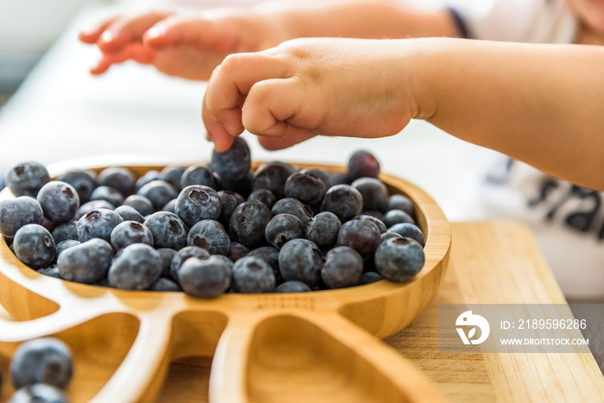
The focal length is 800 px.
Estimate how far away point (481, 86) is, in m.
0.310
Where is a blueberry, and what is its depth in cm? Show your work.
Pixel: (41, 363)
Edge pixels: (10, 368), (71, 360)
Size in the image = √((71 − 10)² + (368 − 360)²) = 62 px
True size ≈ 1.7 cm
Distance = focal length × true size / size in the image = 800 × 1.7 / 62 = 21.9 cm
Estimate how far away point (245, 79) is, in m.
0.290
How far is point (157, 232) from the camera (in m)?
0.282
